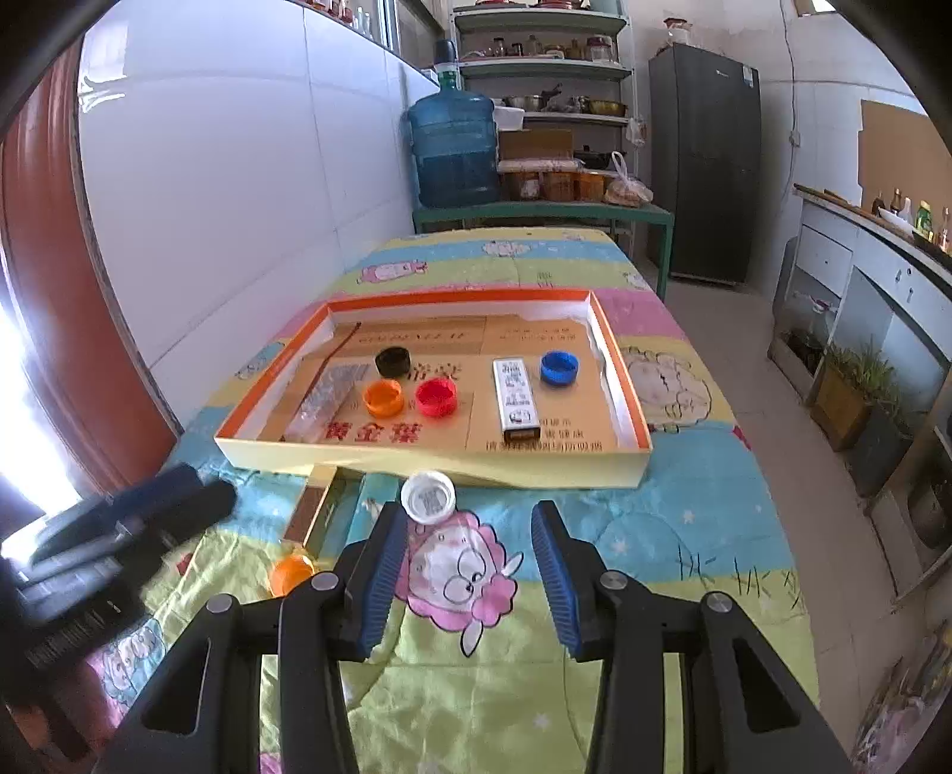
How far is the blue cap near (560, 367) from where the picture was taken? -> 0.299 m.
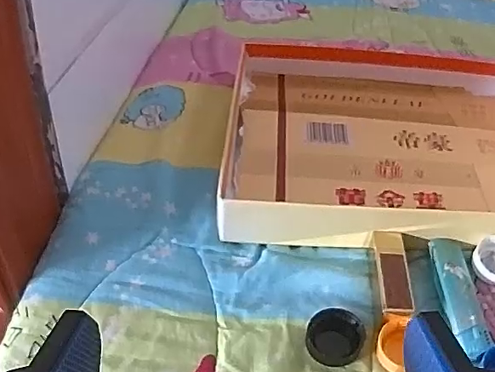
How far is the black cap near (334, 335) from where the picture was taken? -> 0.264 m.
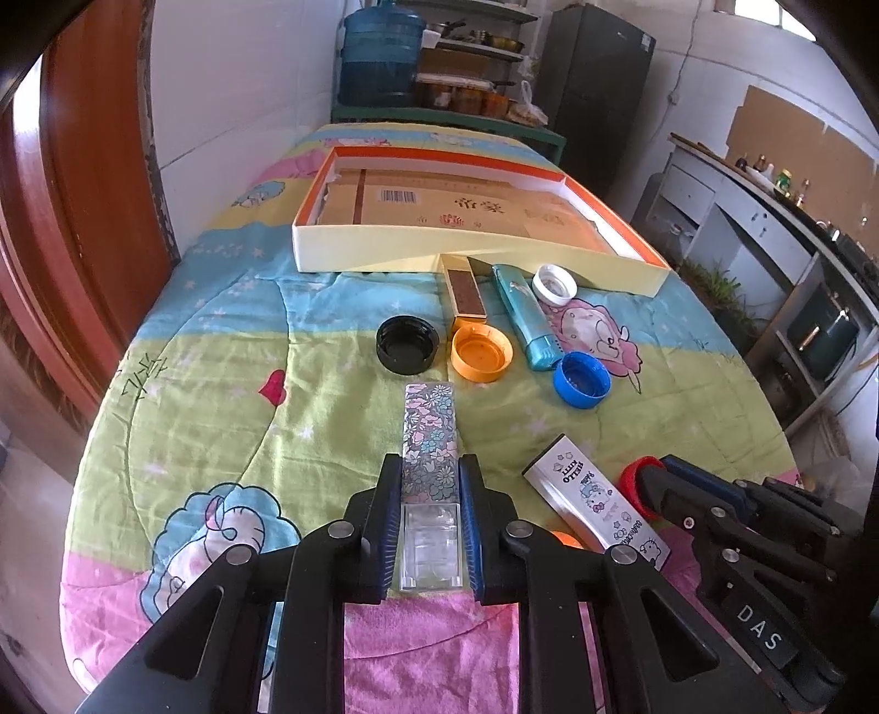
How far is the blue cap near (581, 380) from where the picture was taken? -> 0.171 m.
